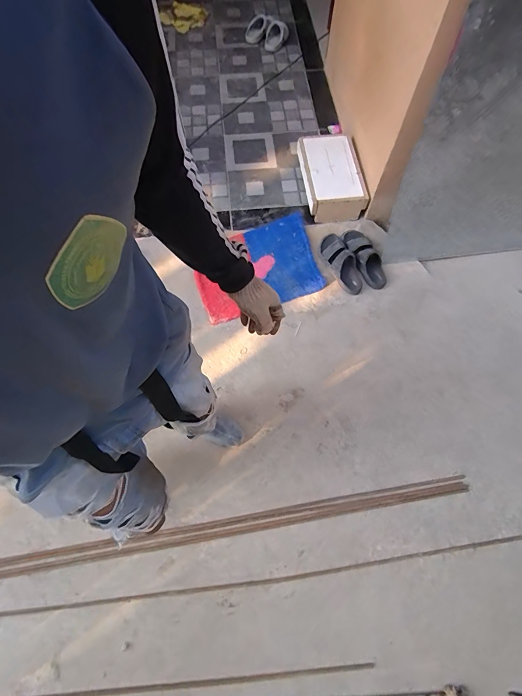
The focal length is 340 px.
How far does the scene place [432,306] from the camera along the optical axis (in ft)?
6.04

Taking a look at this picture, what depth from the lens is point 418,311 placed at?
1798 mm

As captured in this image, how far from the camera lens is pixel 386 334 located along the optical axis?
1.68m

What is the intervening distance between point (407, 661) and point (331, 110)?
2.86 m

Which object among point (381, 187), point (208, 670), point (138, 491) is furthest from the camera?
point (381, 187)

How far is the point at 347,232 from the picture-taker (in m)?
1.86

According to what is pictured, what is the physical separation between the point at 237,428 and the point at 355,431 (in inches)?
19.84

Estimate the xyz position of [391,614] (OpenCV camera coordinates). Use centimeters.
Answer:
(45.7, 93.7, 120.7)

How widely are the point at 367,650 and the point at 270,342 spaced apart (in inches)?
46.01

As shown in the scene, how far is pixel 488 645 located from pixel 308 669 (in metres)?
0.63

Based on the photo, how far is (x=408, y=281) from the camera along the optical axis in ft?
6.12

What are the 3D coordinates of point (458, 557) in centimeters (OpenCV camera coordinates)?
(74.0, 78.6, 128.7)

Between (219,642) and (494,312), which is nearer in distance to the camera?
(219,642)

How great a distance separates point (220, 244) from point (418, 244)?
64.19 inches

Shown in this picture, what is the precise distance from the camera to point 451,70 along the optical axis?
3.740 ft

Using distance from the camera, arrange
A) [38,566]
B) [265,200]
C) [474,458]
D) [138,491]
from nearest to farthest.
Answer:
[138,491], [38,566], [474,458], [265,200]

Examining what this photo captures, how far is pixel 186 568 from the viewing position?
1.25 m

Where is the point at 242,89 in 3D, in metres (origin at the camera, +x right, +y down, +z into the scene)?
(-0.121, -1.721, 2.285)

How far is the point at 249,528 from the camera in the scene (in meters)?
1.28

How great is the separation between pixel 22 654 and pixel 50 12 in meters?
1.71

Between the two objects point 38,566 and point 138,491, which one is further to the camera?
point 38,566

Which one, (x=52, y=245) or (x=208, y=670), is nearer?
(x=52, y=245)

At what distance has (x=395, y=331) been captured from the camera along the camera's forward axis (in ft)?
5.58
